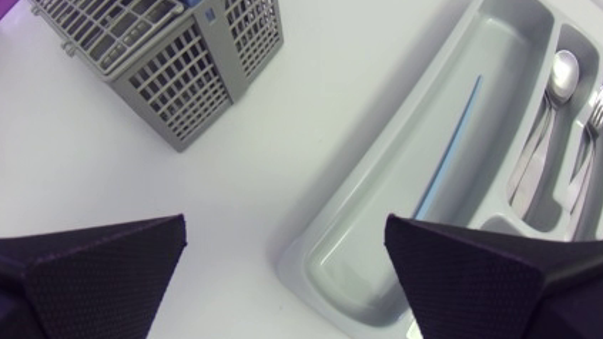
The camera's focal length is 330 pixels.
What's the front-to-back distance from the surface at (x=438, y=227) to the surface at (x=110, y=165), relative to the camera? 18.3 centimetres.
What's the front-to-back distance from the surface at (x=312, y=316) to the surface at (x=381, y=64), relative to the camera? 6.6 centimetres.
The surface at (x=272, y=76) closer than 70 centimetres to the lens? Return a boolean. True
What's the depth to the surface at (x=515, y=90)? The camera is 25.7 centimetres from the surface at (x=515, y=90).
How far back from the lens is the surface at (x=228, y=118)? It's 27.0 centimetres away.
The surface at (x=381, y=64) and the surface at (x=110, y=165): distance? ~26.7 centimetres
